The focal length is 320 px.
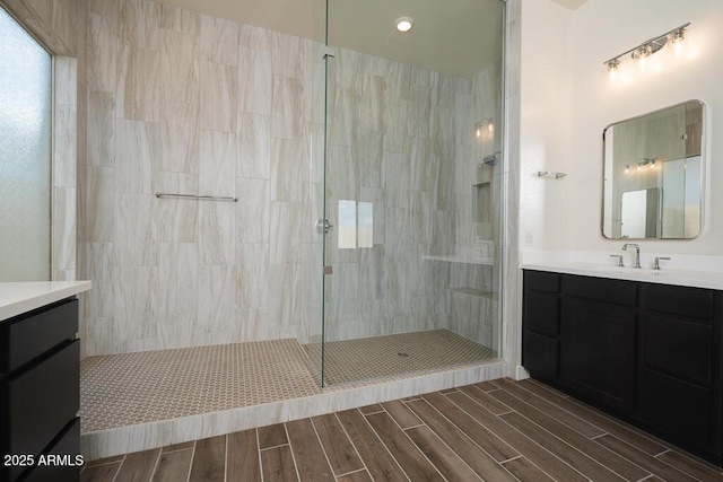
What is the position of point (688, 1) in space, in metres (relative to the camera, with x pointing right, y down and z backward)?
(1.95, -1.43, -1.94)

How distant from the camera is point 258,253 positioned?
9.36 ft

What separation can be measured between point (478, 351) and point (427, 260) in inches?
32.3

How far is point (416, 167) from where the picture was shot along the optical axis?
2.64 meters

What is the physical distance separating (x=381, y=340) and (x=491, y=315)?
2.98 ft

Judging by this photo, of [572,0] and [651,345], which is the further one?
[572,0]

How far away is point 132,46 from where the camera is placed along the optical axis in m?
2.47

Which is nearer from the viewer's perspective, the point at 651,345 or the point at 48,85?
the point at 651,345

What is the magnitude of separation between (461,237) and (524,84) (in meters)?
1.23

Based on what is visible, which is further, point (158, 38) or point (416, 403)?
point (158, 38)

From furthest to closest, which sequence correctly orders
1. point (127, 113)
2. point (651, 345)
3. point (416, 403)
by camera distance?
point (127, 113) > point (416, 403) > point (651, 345)

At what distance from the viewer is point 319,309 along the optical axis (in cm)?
226

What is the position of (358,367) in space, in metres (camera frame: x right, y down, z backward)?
(-0.02, 0.87, -2.23)

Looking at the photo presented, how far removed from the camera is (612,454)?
5.03 ft

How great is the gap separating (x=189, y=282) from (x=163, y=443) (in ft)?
4.36

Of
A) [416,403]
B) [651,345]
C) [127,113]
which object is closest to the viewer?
[651,345]

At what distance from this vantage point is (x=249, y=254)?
282 centimetres

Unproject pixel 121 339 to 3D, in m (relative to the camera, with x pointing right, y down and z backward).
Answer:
(-1.83, 0.75, -2.48)

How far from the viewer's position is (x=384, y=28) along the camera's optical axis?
94.9 inches

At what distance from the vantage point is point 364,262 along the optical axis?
2475 mm

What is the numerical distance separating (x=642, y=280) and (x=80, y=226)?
11.6 feet

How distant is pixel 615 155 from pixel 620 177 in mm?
172

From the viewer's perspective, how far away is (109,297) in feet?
8.02
